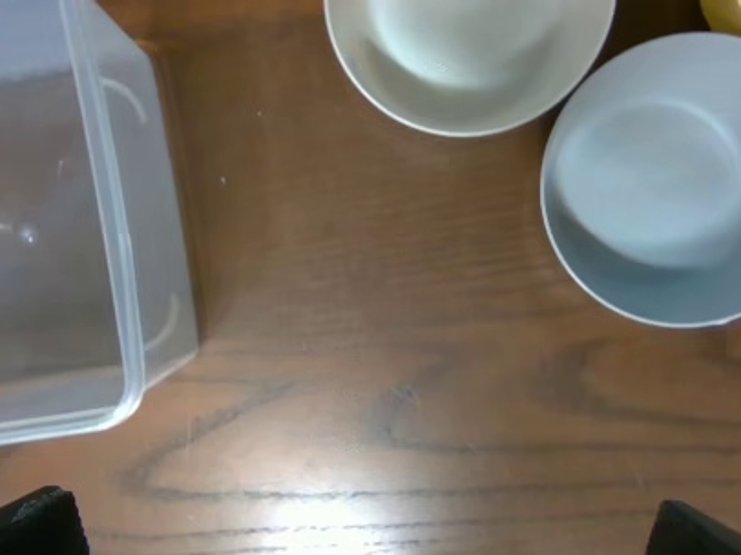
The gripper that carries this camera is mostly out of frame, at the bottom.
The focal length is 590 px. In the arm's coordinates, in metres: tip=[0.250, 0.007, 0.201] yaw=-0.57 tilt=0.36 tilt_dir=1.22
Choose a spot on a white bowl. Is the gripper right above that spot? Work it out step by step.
White bowl: at (464, 64)
Where the gripper would land: (391, 363)
Error right in the picture ≈ 0.035 m
Error up in the picture ≈ 0.149 m
Picture right, in the arm's axes = (cos(yaw), sin(yaw)) = (cos(-0.57), sin(-0.57)) = (0.842, -0.540)
Picture up, in the arm's axes = (-sin(yaw), cos(yaw)) = (0.540, 0.842)
Move = error right × picture right + error up × picture up = 0.035 × (0.842, -0.540) + 0.149 × (0.540, 0.842) = (0.110, 0.107) m
Target = tip + move = (0.250, 0.007) + (0.110, 0.107) = (0.360, 0.114) m
Distance to move = √(0.110² + 0.107²) = 0.153 m
Lined up (within 0.02 m)? 0.153 ≥ 0.02, so no
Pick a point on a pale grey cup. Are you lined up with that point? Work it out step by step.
Pale grey cup: at (692, 179)
Where the gripper would land: (391, 363)
Error right in the picture ≈ 0.145 m
Error up in the picture ≈ 0.093 m
Picture right, in the arm's axes = (cos(yaw), sin(yaw)) = (cos(-0.57), sin(-0.57)) = (0.842, -0.540)
Picture up, in the arm's axes = (-sin(yaw), cos(yaw)) = (0.540, 0.842)
Move = error right × picture right + error up × picture up = 0.145 × (0.842, -0.540) + 0.093 × (0.540, 0.842) = (0.172, 0.000) m
Target = tip + move = (0.250, 0.007) + (0.172, 0.000) = (0.422, 0.007) m
Distance to move = √(0.172² + 0.000²) = 0.172 m
Lined up (within 0.02 m)? 0.172 ≥ 0.02, so no
